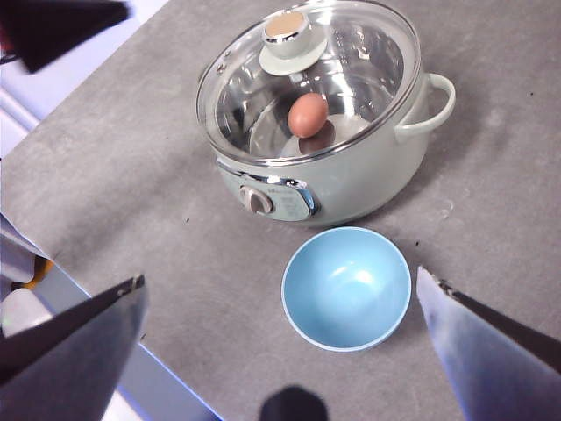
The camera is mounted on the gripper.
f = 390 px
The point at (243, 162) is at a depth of 37.6 cm.
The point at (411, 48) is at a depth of 37.6 cm.
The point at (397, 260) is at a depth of 36.7 cm.
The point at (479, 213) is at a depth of 41.4 cm.
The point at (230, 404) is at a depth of 39.2 cm.
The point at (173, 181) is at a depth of 58.8 cm.
